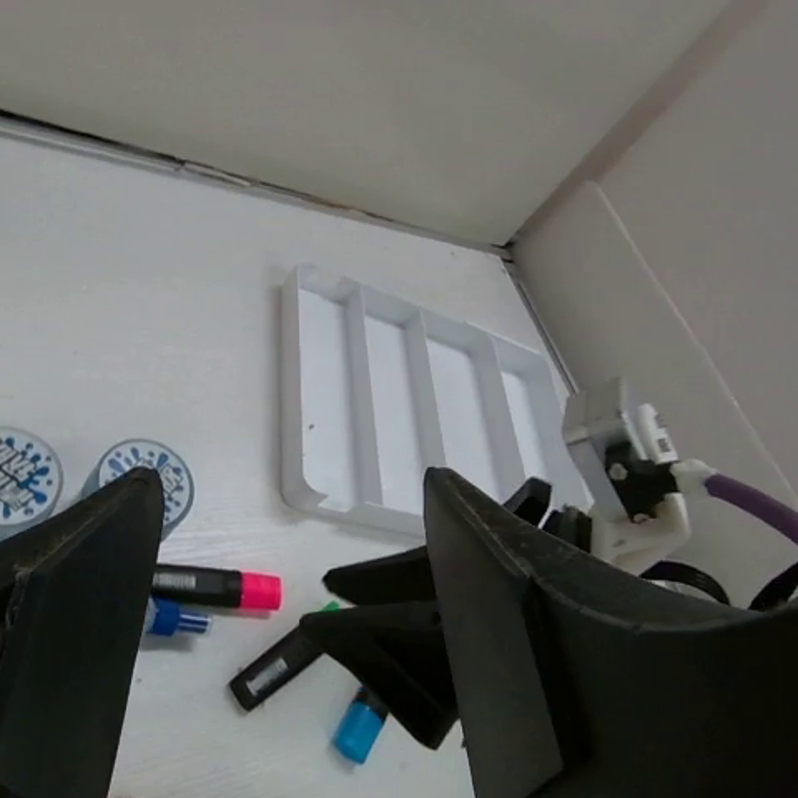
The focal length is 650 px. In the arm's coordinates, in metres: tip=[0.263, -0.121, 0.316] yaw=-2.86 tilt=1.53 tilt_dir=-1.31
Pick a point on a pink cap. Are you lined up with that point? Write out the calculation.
Pink cap: pixel (263, 589)
Going straight down, the gripper lands at: (35, 721)
Error right in the picture ≈ 0.131 m
Error up in the picture ≈ 0.097 m
Picture right, in the arm's axes = (cos(yaw), sin(yaw)) = (cos(-2.86), sin(-2.86)) = (-0.961, -0.278)
Picture up, in the arm's axes = (-sin(yaw), cos(yaw)) = (0.278, -0.961)
Move = error right × picture right + error up × picture up = 0.131 × (-0.961, -0.278) + 0.097 × (0.278, -0.961) = (-0.099, -0.130) m
Goal = tip + move = (0.263, -0.121) + (-0.099, -0.130) = (0.164, -0.251) m
Distance to move = √((-0.099)² + (-0.130)²) = 0.163 m
Lined up (within 0.02 m)? 0.163 ≥ 0.02, so no
